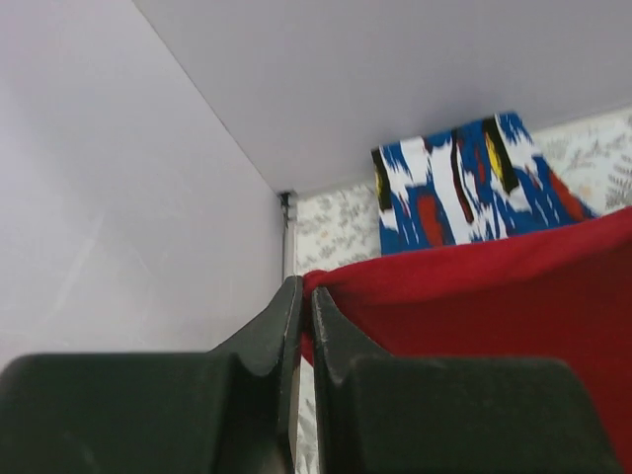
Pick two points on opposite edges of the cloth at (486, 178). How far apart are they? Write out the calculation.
Physical size ~ 22.2 cm
Endpoints: (378, 200), (548, 166)
Apparent size = sqrt((548 - 378)**2 + (200 - 166)**2) = 173 px
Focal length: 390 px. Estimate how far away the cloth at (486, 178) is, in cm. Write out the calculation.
Depth = focal length * physical size / apparent size = 390 * 22.2 / 173 = 50.0 cm
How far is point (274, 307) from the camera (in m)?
0.110
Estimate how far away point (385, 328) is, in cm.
19.8
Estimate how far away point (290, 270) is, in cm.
64.1
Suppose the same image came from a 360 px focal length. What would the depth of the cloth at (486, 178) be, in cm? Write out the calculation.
Depth = focal length * physical size / apparent size = 360 * 22.2 / 173 = 46.2 cm
